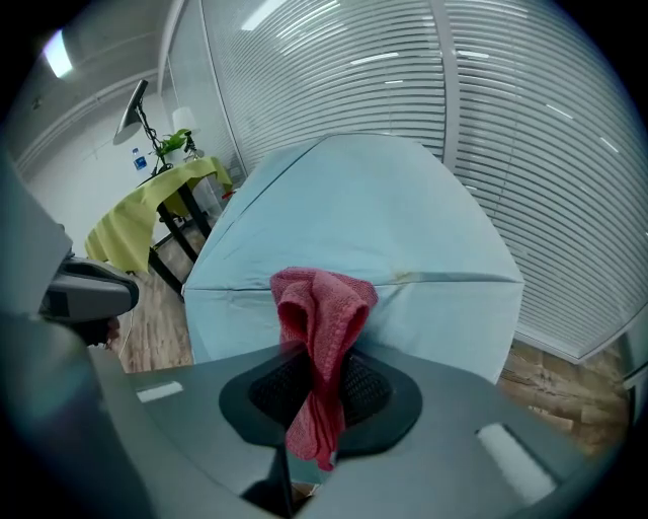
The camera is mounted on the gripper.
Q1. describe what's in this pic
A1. A wide-angle view of a gripper with a crumpled pinkish-red cloth, in front of a light blue fabric-covered surface, with a plant on a covered table and window blinds behind.

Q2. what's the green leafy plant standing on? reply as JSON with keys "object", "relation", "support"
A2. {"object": "green leafy plant", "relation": "on", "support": "table with a yellow-green tablecloth"}

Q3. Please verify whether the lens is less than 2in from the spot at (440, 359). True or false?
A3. False

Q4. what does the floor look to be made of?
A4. wood or wood-look planks

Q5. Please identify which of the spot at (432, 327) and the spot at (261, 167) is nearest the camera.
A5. spot at (432, 327)

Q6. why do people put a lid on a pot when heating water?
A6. It traps heat and steam, so the water boils faster.

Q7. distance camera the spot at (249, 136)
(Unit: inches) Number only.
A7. 28

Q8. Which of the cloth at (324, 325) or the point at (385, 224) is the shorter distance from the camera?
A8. cloth

